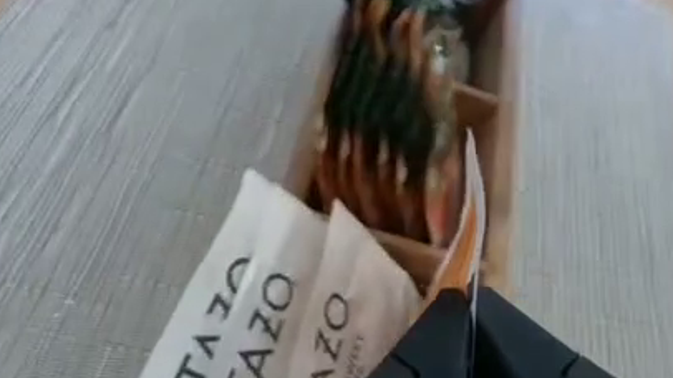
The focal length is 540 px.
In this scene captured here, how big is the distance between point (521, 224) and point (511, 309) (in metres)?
0.186

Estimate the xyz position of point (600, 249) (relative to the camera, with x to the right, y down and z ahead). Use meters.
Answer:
(0.139, 0.031, 0.266)

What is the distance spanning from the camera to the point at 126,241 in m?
0.213

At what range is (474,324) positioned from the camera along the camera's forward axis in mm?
85

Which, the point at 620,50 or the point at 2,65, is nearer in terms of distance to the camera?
the point at 2,65

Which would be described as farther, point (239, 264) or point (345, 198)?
point (345, 198)

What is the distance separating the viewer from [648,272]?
0.872ft

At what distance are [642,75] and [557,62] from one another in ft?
0.211

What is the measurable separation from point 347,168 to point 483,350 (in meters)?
0.096

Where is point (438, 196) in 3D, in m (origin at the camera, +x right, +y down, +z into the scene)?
(0.033, 0.002, 0.171)

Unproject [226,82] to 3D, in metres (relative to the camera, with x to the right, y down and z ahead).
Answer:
(-0.051, -0.050, 0.265)

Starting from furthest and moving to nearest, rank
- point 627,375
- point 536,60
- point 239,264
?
point 536,60 → point 627,375 → point 239,264

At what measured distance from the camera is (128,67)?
0.257 meters

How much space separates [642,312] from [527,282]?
6.6 cm

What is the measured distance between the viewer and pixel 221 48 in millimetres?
276

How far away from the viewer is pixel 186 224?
222 millimetres

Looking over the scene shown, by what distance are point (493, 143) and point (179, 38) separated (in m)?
0.159

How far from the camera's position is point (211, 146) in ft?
0.801

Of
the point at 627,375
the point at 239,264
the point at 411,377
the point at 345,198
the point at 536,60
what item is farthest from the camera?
the point at 536,60

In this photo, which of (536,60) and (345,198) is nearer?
(345,198)

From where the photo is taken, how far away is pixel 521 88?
311 mm

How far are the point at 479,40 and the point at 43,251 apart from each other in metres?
0.218

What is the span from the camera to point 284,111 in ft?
0.866
